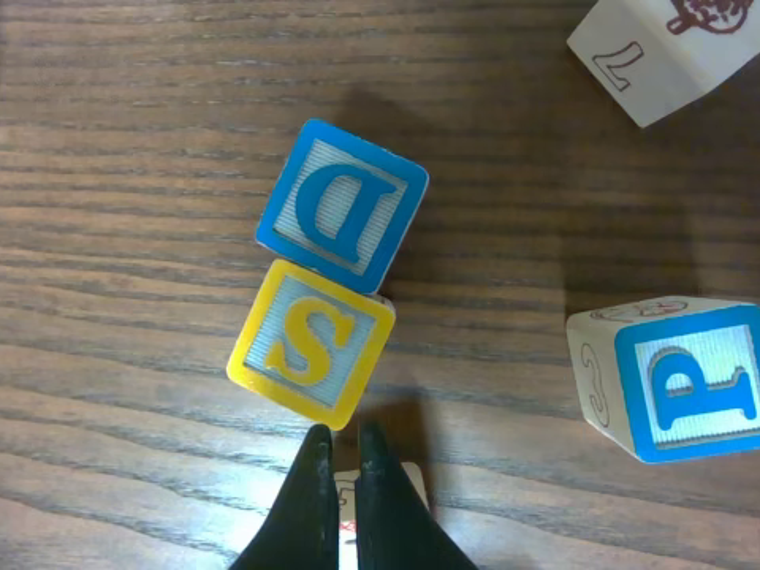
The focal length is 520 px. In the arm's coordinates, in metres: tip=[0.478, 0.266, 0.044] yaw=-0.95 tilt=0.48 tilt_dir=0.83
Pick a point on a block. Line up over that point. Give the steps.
Block: pixel (347, 192)
Going straight down, the gripper lands at: (350, 415)
Error right in the image ≈ 0.002 m
Error up in the image ≈ 0.055 m
Image right, in the arm's axes = (cos(yaw), sin(yaw)) = (cos(-0.95), sin(-0.95)) = (0.582, -0.813)
Image up, in the arm's axes = (-sin(yaw), cos(yaw)) = (0.813, 0.582)
Move = error right * image right + error up * image up = 0.002 * (0.582, -0.813) + 0.055 * (0.813, 0.582) = (0.046, 0.030) m
Goal = tip + move = (0.478, 0.266) + (0.046, 0.030) = (0.524, 0.296) m
Distance to move = sqrt(0.046^2 + 0.030^2) = 0.055 m
Lined up already (within 0.02 m)? 0.055 >= 0.02, so no
